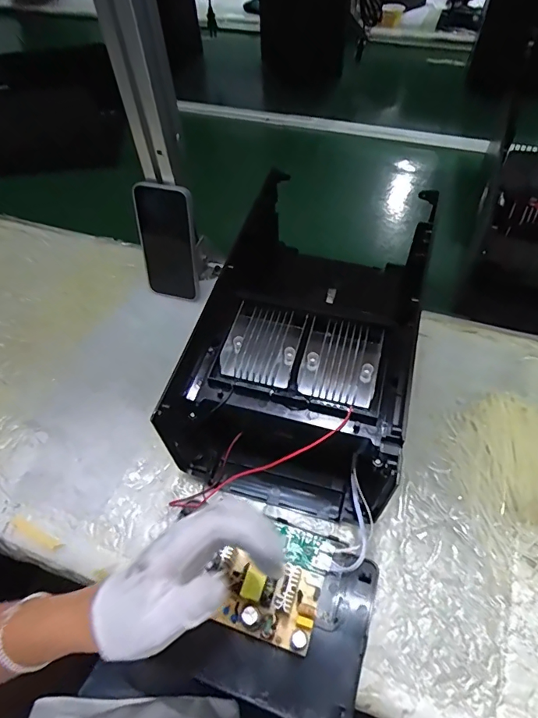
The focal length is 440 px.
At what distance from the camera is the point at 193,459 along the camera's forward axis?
0.45 m

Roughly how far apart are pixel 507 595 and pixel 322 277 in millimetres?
404

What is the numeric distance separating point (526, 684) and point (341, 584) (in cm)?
15.6

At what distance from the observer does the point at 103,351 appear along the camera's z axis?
1.807 ft

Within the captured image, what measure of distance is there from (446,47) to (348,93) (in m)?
0.33

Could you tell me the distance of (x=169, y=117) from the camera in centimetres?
47.6

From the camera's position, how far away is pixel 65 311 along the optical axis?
0.60m

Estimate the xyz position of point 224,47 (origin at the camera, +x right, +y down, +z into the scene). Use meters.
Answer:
(-0.114, -0.791, 1.121)

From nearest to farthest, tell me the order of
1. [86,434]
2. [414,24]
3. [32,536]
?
[32,536] → [86,434] → [414,24]

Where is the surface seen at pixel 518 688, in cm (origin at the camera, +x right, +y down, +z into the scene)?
(19.6, 25.8, 34.4)

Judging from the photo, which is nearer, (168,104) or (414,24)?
(168,104)

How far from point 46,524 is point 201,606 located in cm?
26.9

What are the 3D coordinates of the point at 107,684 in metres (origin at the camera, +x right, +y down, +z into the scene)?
(-0.191, 0.384, 0.519)

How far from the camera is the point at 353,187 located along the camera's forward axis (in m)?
0.98

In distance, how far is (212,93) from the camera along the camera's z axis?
1192 mm

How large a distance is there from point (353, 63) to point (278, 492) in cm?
101.1

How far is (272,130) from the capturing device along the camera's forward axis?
2.650 ft

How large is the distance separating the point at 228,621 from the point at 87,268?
49.7 cm

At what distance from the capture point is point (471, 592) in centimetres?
38.5

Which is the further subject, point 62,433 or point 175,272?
point 175,272

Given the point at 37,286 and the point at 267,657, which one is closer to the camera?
the point at 267,657

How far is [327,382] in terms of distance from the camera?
15.70 inches

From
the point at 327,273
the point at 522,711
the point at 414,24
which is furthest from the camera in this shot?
the point at 414,24
